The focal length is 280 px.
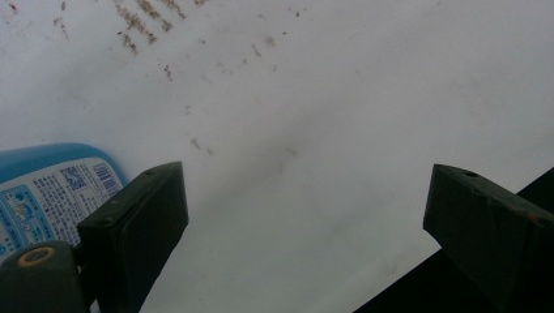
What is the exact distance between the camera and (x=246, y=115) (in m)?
0.175

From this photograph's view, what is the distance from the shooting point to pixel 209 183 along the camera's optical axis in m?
0.180

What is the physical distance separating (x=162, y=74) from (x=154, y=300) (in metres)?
0.149

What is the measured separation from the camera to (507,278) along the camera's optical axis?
0.211ft

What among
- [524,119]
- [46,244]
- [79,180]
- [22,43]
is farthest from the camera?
[524,119]

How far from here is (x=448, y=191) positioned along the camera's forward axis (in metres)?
0.084

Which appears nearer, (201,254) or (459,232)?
(459,232)

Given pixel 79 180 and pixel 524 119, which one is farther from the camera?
pixel 524 119

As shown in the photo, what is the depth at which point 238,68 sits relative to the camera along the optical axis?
169mm

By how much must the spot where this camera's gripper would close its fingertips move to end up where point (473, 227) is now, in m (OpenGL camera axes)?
(0.042, -0.011, 0.039)

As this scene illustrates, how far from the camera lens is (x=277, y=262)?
0.194m

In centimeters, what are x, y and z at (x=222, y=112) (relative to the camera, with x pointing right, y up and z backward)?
(-3.3, 2.7, -17.3)

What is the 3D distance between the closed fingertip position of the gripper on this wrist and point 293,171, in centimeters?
7.0

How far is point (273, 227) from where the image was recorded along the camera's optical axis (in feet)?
0.620

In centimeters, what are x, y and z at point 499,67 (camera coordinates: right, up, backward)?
(14.5, 5.9, -18.3)

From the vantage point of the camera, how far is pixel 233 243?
0.618ft

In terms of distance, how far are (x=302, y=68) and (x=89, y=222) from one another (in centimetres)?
14.2

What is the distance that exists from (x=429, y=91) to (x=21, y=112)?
247 mm

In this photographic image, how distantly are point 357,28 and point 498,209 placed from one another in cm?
13.8

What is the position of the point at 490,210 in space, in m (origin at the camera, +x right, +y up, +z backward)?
(0.052, -0.013, -0.069)

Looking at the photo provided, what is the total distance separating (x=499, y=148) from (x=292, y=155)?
14.4 centimetres

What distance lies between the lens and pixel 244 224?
18.7 cm

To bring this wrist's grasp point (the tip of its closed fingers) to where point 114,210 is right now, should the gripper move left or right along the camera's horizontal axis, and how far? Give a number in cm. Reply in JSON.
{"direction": "left", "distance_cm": 4.8}

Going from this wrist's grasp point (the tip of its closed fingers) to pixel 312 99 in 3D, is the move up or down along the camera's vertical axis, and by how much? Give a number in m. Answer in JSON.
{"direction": "up", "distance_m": 0.043}

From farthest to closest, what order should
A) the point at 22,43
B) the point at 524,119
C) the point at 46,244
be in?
the point at 524,119
the point at 22,43
the point at 46,244

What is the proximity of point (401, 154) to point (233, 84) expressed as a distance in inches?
4.65

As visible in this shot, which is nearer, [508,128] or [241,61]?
[241,61]
